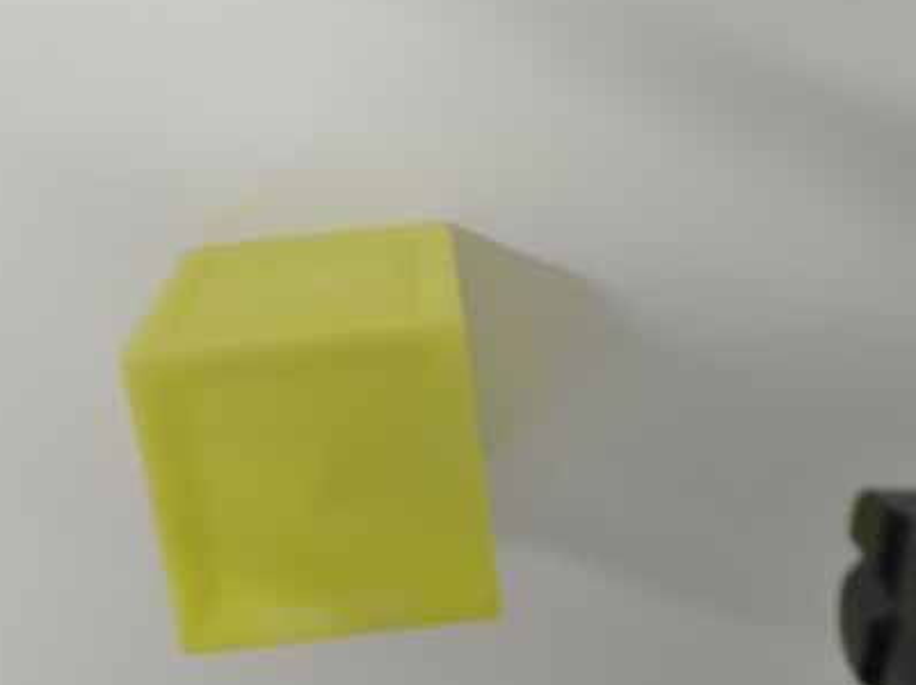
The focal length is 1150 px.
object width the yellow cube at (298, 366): 5 cm.
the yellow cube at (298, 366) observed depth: 18 cm.
